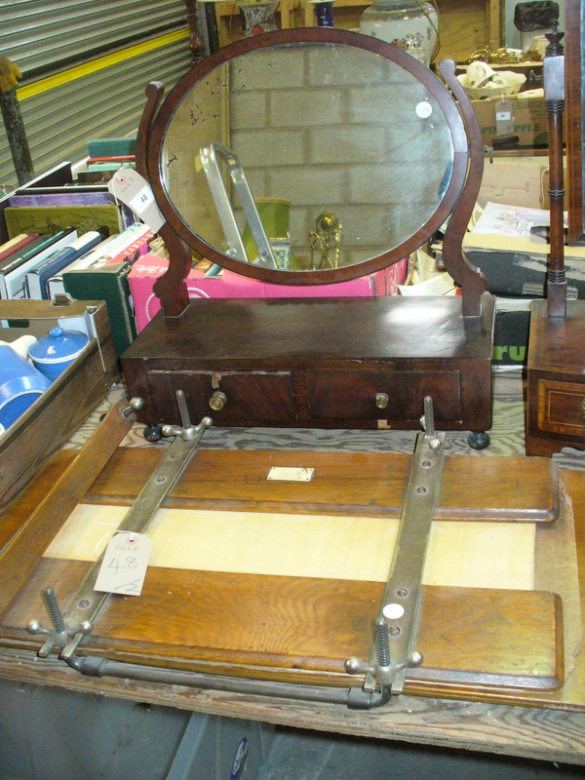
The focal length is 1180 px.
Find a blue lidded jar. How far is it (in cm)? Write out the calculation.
Position in the image: (58, 351)
Edges: (35, 366), (85, 333)
Size in pixels = √((85 - 35)² + (366 - 333)²) = 60 px
Actual size ≈ 8.5 cm
Depth = focal length · actual size / size in pixels = 1180 · 8.5 / 60 = 167.2 cm
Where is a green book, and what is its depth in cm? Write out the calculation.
Position in the image: (108, 292)
Edges: (86, 268), (135, 337)
Size in pixels = √((135 - 86)² + (337 - 268)²) = 85 px
Actual size ≈ 13.0 cm
Depth = focal length · actual size / size in pixels = 1180 · 13.0 / 85 = 180.5 cm
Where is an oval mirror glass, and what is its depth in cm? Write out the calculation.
Position in the image: (307, 157)
Edges: (158, 163), (453, 151)
Size in pixels = √((453 - 158)² + (163 - 151)²) = 295 px
Actual size ≈ 40.2 cm
Depth = focal length · actual size / size in pixels = 1180 · 40.2 / 295 = 160.8 cm
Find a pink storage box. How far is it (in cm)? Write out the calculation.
Position in the image: (249, 287)
Edges: (130, 289), (403, 281)
Size in pixels = √((403 - 130)² + (289 - 281)²) = 273 px
Actual size ≈ 40.8 cm
Depth = focal length · actual size / size in pixels = 1180 · 40.8 / 273 = 176.4 cm
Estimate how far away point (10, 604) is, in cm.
135.1
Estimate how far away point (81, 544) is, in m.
1.42
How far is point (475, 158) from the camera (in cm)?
150.0
